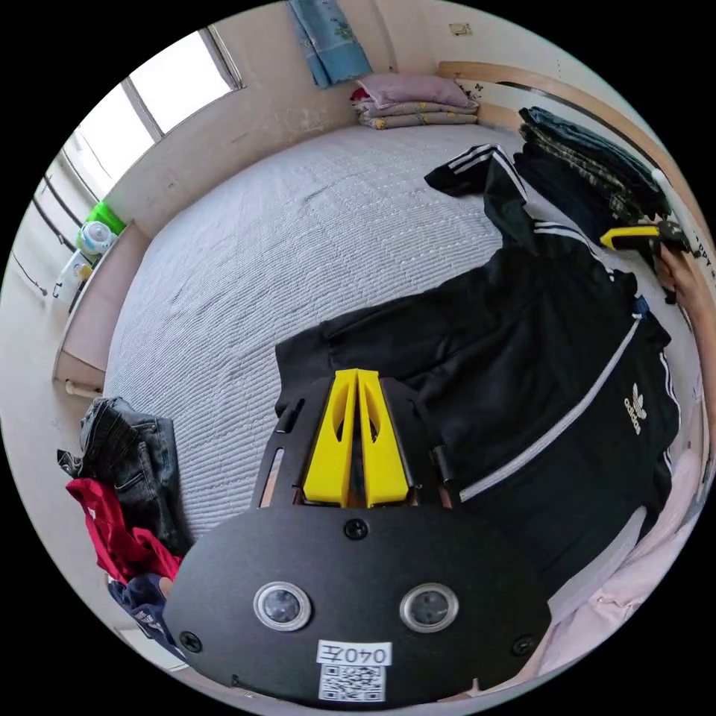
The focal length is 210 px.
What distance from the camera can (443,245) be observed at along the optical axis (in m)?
0.323

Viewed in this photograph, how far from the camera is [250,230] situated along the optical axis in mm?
483

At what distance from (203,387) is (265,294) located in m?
0.206

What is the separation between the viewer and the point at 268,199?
55.4cm

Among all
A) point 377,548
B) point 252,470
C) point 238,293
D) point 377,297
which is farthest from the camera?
point 238,293

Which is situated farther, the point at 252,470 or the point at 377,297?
the point at 377,297

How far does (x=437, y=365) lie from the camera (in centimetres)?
23.7

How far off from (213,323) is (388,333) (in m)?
0.356

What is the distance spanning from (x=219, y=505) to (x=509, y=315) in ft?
1.636

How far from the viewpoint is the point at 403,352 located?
9.87 inches

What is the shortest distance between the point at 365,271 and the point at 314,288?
0.090 metres

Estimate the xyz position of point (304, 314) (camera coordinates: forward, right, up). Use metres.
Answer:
(0.320, -0.092, 0.078)

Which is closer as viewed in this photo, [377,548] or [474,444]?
[377,548]

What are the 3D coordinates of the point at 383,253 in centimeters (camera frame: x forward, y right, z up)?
(33.7, 3.7, 19.2)

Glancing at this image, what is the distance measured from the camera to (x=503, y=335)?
231 mm

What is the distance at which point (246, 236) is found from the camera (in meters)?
0.472

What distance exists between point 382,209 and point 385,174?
0.227 metres

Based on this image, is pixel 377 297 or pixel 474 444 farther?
pixel 377 297

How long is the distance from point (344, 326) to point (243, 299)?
0.803 feet

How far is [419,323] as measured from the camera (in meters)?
0.259

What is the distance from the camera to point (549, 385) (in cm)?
19.7

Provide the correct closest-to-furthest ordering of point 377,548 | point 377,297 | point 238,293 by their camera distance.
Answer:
point 377,548, point 377,297, point 238,293

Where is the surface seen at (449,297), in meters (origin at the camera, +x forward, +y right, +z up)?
(0.262, 0.117, 0.089)
